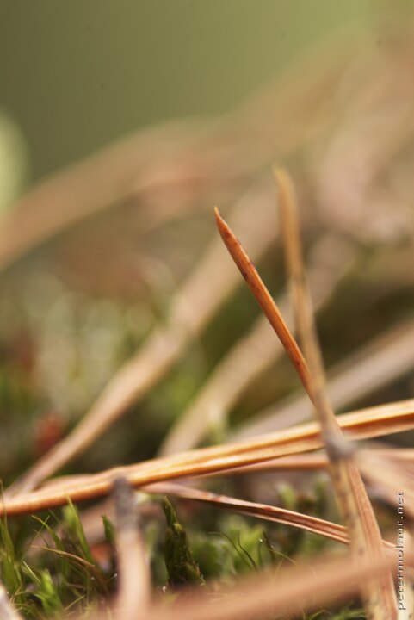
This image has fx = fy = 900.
(1) distance camera the upright pine needle at column 318, row 396
(in mm) A rough figure will do.
Solution: 67 mm
(2) distance camera pixel column 413, row 416
(in mm) A rough figure will do.
Solution: 77 mm
(3) distance camera pixel column 70, row 495
(in mm) A rough figure will do.
Solution: 80 mm
(4) distance camera pixel column 202, row 468
(in mm) A rough figure will do.
Solution: 78 mm
(5) distance camera pixel column 94, row 523
(in mm) A rough figure will do.
Solution: 92 mm
(6) I'm wondering how far pixel column 202, row 468 is from the upright pine needle at column 318, row 396. (in mm) A rough figure will do.
Solution: 16 mm
